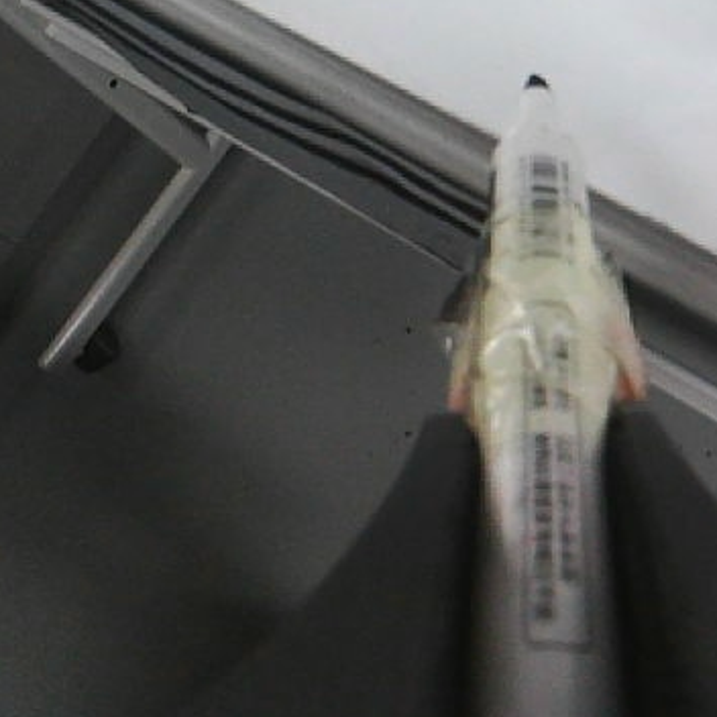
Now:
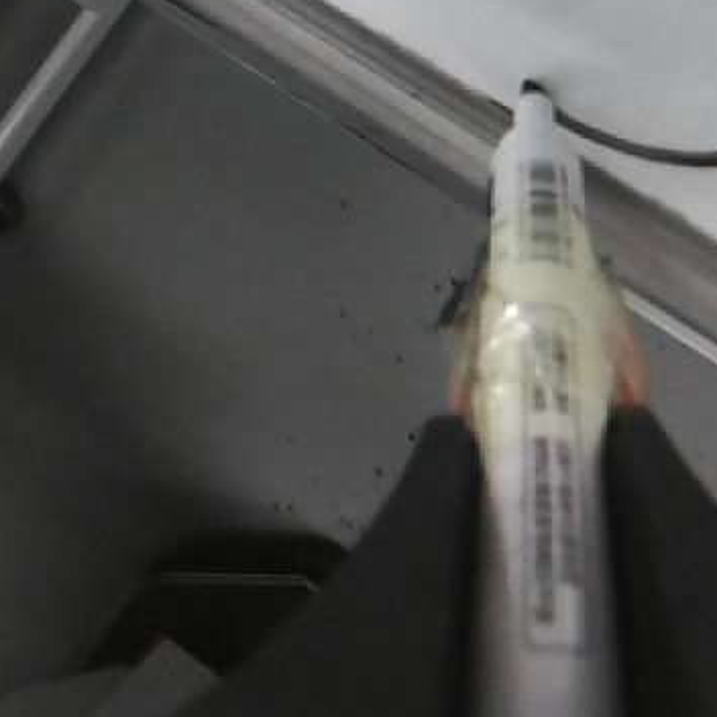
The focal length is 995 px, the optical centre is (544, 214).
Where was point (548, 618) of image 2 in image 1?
moved
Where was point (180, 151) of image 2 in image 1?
[262, 289]
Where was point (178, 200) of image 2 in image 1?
[260, 333]
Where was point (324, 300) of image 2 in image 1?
[392, 421]
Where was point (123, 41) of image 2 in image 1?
[213, 194]
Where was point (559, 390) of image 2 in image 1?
moved
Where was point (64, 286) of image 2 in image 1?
[156, 416]
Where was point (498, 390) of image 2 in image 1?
moved
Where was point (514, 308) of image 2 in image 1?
moved
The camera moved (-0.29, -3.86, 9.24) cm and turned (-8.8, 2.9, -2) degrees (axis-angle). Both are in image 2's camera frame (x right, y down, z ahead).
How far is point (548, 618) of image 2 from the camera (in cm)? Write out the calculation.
Same point in image 1: it moved, so can't triangulate
Estimated depth ≈ 8.8 cm
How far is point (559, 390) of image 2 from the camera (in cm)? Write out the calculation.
Same point in image 1: it moved, so can't triangulate
Estimated depth ≈ 11.1 cm
